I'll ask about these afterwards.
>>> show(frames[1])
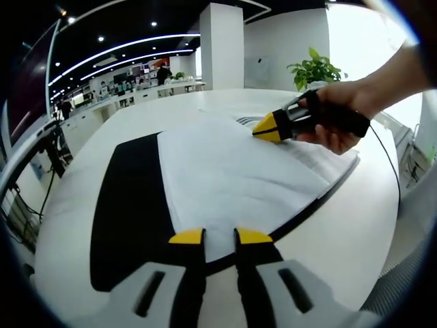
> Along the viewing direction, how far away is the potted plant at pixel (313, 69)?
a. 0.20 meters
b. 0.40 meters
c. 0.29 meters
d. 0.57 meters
d
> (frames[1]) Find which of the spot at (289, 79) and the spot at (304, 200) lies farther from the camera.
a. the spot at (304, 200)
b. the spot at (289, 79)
b
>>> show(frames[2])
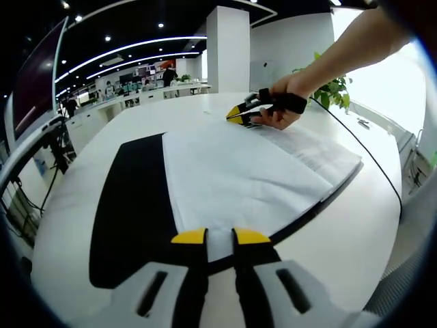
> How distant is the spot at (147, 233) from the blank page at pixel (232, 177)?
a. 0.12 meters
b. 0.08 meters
a
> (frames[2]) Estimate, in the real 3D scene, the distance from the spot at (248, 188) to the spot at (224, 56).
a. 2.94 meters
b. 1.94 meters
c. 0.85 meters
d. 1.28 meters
a
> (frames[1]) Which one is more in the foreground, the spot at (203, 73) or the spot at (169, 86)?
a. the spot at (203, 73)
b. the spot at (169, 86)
b
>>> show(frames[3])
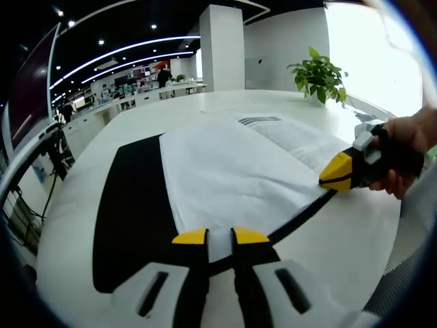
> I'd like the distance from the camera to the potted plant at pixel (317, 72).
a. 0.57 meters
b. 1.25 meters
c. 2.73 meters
a
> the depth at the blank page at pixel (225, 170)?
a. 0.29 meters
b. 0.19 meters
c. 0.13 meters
b
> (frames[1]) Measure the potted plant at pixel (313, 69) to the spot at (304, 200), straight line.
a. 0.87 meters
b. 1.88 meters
a
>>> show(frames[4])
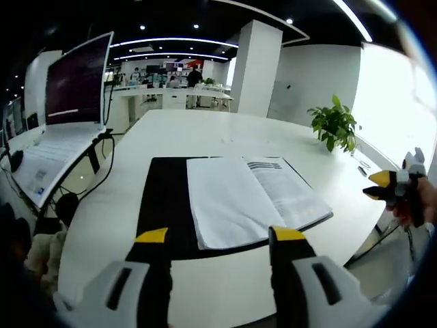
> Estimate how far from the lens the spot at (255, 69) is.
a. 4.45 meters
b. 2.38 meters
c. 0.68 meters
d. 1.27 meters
b
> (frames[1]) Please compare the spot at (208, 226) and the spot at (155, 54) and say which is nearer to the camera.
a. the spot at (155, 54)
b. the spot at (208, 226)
b
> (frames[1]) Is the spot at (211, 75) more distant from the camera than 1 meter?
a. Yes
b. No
a
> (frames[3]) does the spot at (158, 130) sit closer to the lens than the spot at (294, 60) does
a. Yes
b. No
a
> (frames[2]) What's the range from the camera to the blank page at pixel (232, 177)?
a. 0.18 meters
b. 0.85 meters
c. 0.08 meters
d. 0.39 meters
a
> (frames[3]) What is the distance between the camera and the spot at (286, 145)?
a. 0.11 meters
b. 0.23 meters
b
